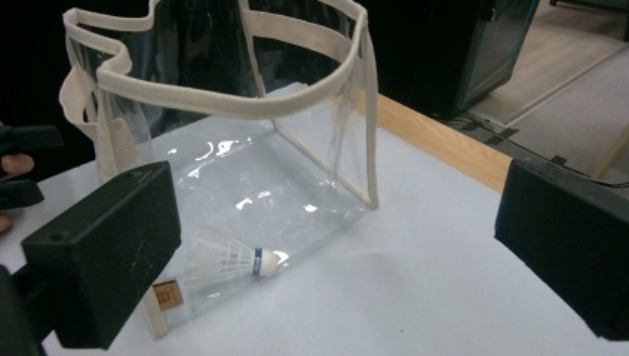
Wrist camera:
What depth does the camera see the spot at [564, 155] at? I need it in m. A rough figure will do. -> 1.49 meters
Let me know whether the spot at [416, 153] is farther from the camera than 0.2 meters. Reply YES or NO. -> YES
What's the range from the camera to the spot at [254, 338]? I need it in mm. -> 265 millimeters
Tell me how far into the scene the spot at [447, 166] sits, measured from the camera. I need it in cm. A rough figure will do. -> 40 centimeters
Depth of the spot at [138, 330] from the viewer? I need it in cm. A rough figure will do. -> 27 centimeters
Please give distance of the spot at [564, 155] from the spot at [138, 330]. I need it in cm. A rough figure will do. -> 181 centimeters
